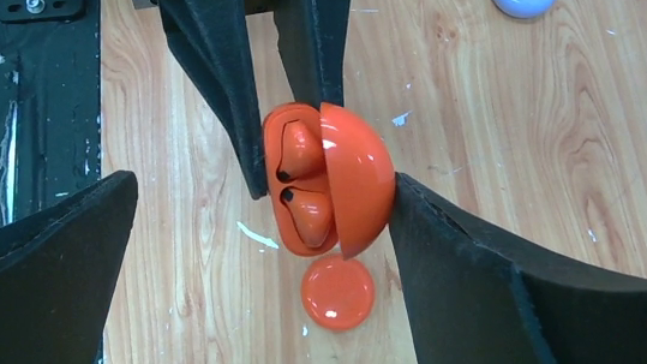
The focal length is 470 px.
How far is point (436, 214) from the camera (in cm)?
10.6
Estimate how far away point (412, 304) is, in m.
0.122
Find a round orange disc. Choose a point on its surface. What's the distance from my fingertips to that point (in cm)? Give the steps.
Where the fingertips would meet: pixel (259, 184), depth ≈ 14.9 cm
Round orange disc: pixel (337, 285), depth ≈ 30.5 cm
Forward = object depth - fingertip depth = 30.5 - 14.9 = 15.6 cm
Right of the fingertips ≈ 4.5 cm
Down from the fingertips ≈ 8.7 cm
Straight-line distance = √(forward² + right² + down²) = √(15.6² + 4.5² + 8.7²) = 18.4 cm
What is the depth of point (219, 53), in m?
0.140
